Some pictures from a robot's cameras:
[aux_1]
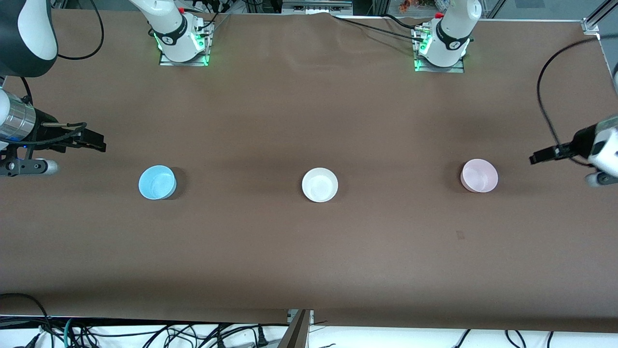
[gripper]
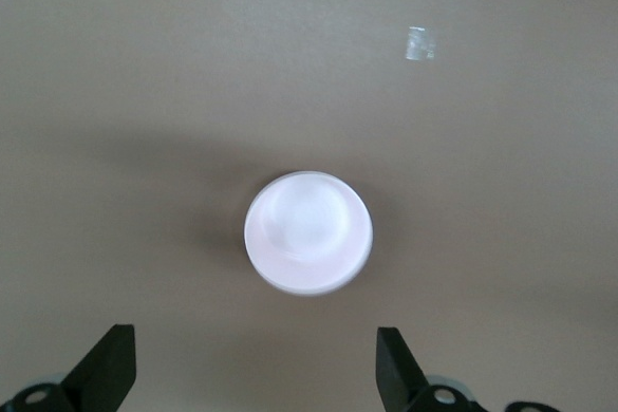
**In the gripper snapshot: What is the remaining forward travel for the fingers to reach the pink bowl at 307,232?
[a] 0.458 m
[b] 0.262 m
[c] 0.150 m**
b

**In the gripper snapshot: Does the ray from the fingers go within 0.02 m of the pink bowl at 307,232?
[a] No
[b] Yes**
a

